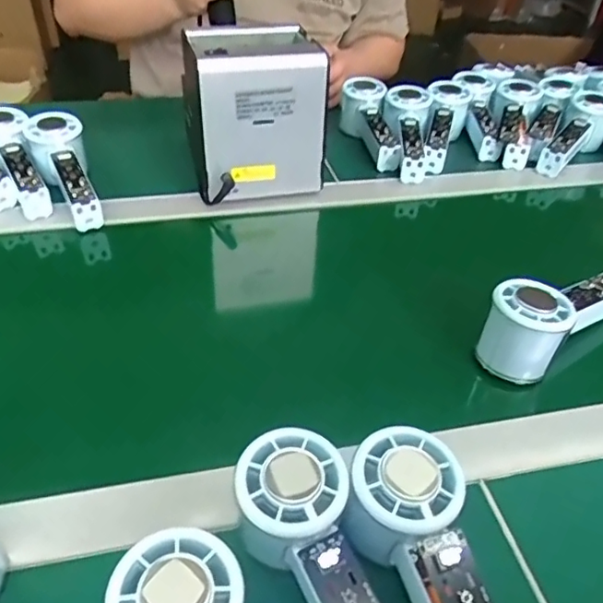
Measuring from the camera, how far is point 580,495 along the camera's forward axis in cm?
36.3

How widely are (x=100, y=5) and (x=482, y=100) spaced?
0.534 meters

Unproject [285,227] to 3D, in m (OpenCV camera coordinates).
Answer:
(-0.018, -0.081, 0.627)

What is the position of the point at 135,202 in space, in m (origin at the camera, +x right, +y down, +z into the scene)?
(-0.178, -0.107, 0.615)

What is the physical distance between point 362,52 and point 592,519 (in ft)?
2.706

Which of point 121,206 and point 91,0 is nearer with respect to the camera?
point 121,206

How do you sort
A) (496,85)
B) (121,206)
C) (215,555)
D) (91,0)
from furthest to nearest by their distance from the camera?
1. (91,0)
2. (496,85)
3. (121,206)
4. (215,555)

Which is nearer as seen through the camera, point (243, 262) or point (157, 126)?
point (243, 262)

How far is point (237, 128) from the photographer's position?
550 millimetres

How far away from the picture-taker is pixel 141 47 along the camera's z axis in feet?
3.029

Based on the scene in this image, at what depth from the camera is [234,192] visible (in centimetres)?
58.6

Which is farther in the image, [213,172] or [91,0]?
[91,0]

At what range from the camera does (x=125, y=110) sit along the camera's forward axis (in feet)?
2.587

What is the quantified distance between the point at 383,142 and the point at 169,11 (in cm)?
33.7

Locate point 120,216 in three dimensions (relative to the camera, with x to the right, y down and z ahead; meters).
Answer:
(-0.198, -0.093, 0.625)

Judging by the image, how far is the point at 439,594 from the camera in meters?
0.265

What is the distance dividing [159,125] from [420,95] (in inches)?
13.49

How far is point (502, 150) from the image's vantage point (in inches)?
26.65

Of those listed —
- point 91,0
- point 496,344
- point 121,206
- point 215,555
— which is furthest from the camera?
point 91,0

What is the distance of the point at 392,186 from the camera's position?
64.7cm

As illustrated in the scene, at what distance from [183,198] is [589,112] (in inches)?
19.87

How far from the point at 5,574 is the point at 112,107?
25.59 inches

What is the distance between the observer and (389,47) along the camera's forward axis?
95.1 cm
